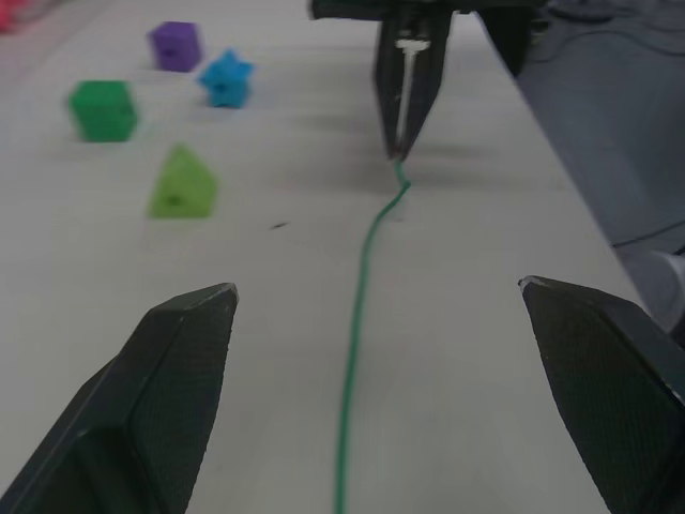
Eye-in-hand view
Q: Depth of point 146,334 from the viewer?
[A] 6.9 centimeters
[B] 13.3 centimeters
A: [A]
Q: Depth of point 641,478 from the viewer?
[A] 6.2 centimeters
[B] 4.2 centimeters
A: [A]
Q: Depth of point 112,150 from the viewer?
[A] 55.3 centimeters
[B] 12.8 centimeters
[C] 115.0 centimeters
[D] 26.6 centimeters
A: [D]
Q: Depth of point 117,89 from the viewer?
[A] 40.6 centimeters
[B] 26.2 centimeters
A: [B]
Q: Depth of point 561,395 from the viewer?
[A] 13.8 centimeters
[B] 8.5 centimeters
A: [B]
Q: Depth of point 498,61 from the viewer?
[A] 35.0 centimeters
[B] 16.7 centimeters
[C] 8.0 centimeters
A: [A]
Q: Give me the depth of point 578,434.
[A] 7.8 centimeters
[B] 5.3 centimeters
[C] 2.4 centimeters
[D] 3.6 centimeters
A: [A]
